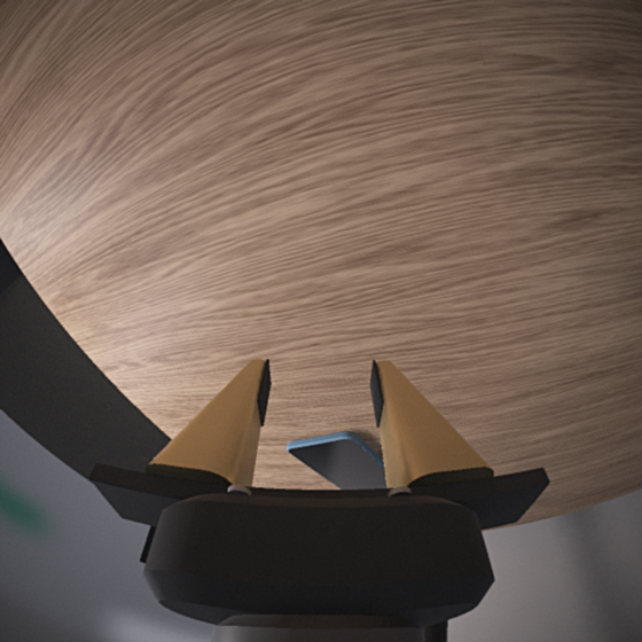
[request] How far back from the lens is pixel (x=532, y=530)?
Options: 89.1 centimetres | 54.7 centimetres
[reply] 54.7 centimetres
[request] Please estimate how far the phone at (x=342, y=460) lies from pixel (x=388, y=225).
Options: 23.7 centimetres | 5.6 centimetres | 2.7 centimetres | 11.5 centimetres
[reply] 23.7 centimetres
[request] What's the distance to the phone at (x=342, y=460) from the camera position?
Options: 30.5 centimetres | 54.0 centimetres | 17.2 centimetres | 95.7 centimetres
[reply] 30.5 centimetres
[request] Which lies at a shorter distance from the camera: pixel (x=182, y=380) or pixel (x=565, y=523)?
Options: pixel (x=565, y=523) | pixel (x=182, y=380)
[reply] pixel (x=182, y=380)
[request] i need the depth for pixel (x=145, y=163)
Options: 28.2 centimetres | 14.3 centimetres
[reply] 14.3 centimetres
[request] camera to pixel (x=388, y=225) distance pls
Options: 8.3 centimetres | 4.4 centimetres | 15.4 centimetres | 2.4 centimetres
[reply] 15.4 centimetres
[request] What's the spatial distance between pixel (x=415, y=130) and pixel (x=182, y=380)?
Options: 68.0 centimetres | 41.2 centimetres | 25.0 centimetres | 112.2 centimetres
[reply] 25.0 centimetres
